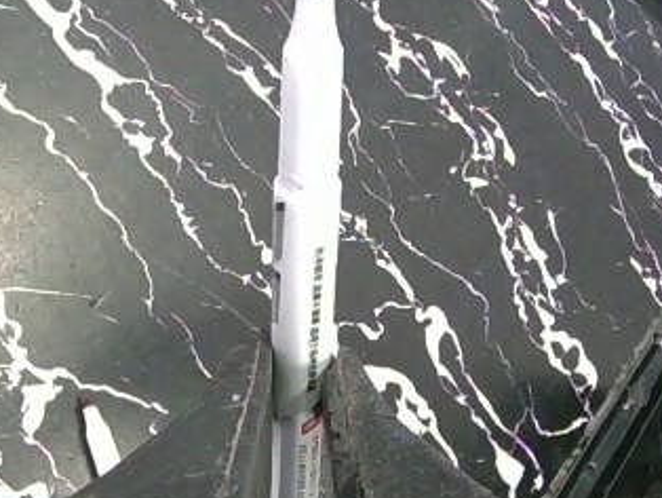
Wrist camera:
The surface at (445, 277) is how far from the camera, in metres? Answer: 0.399 metres
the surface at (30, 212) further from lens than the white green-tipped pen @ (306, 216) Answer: yes
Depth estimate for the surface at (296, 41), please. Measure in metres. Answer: 0.106 metres
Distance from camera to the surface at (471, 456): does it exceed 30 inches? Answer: no
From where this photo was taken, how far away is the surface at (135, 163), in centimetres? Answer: 32.3 centimetres
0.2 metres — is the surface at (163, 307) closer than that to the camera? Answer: no
